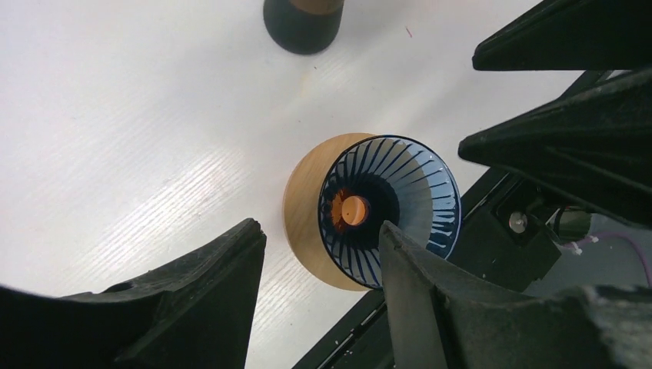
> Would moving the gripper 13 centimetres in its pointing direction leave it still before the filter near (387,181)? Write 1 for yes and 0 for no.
0
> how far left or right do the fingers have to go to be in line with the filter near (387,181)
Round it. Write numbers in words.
Five centimetres to the right.
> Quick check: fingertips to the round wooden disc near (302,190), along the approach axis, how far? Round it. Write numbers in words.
Seven centimetres.
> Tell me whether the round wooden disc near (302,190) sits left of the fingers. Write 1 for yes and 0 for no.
1
